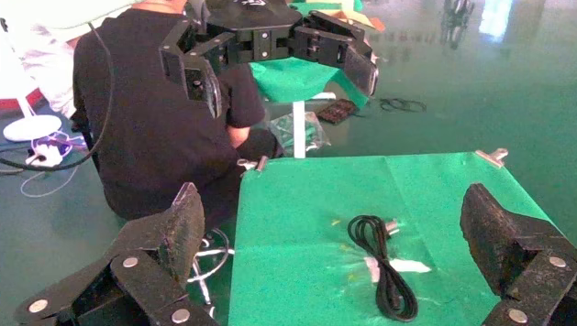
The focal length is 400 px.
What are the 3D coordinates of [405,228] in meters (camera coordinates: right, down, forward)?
(0.213, 0.119, 0.716)

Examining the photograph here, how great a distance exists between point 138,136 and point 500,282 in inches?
34.10

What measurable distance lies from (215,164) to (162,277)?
883 mm

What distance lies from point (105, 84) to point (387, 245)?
0.649 m

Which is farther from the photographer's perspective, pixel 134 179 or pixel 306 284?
pixel 134 179

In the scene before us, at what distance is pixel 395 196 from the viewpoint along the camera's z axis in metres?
0.794

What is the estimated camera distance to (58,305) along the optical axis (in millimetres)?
88

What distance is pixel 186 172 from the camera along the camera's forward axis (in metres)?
0.942

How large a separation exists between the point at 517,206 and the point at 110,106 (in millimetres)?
845

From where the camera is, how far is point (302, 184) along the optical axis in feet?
2.749

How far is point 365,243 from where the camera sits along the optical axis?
0.686m

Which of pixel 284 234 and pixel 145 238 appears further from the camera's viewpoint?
pixel 284 234

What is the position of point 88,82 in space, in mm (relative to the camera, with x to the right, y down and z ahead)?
(-420, -169, 857)

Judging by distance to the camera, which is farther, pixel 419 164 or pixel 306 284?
pixel 419 164

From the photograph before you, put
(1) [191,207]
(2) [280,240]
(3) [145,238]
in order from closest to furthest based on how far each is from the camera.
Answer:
(3) [145,238]
(1) [191,207]
(2) [280,240]

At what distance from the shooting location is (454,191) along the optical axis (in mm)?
801

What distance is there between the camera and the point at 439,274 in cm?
62.7

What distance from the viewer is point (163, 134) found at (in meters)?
0.889

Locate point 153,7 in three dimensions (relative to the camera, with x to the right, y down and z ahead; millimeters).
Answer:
(-276, -320, 835)

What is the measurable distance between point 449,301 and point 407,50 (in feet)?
9.040

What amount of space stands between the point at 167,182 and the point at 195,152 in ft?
0.328

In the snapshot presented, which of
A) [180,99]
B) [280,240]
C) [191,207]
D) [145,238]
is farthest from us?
[180,99]

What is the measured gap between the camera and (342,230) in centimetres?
71.8
